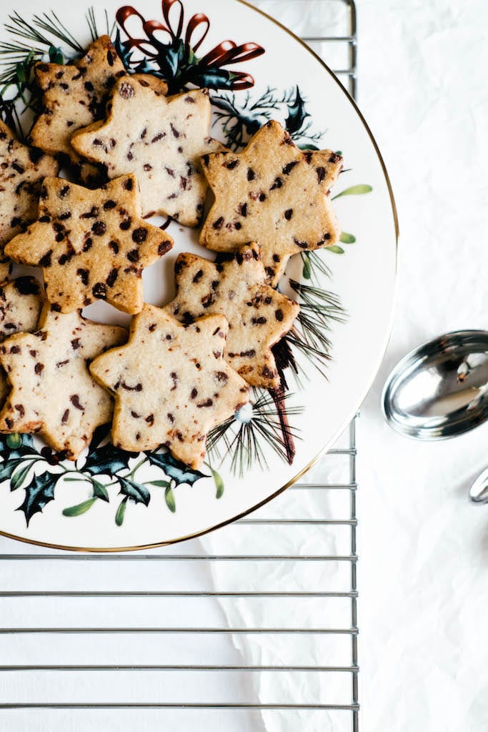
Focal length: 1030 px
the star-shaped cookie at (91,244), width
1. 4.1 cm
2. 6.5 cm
2
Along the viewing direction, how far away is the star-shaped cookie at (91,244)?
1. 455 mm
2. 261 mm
1
